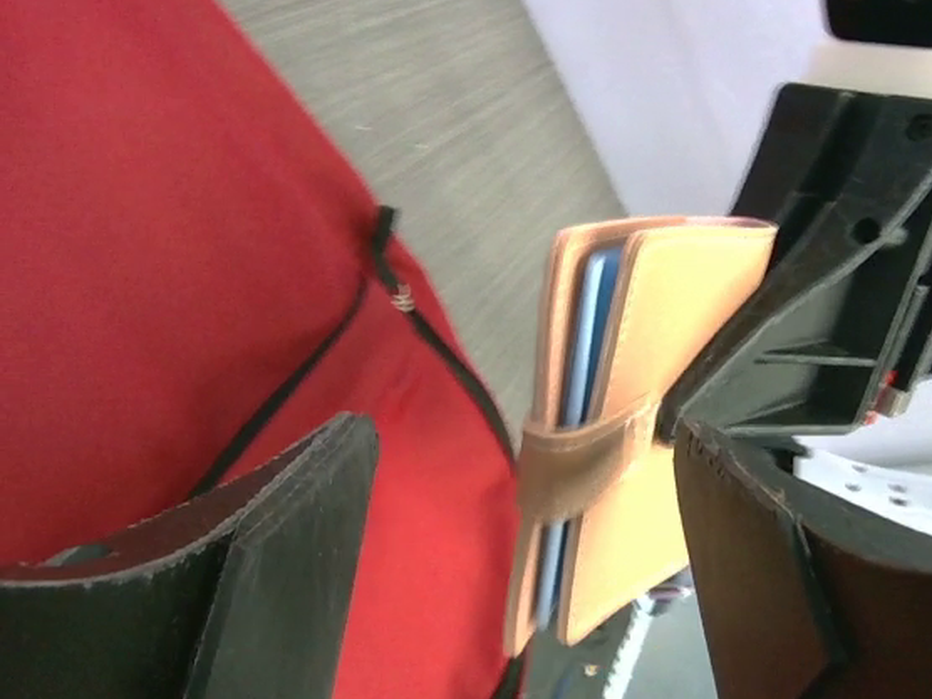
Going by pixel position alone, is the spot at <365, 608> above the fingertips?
no
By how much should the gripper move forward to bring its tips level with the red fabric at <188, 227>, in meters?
0.092 m
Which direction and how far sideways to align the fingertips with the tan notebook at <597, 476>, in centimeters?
1.7 cm to the right
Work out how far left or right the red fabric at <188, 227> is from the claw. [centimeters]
11.4 cm to the left
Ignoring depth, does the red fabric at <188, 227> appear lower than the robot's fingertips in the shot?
no
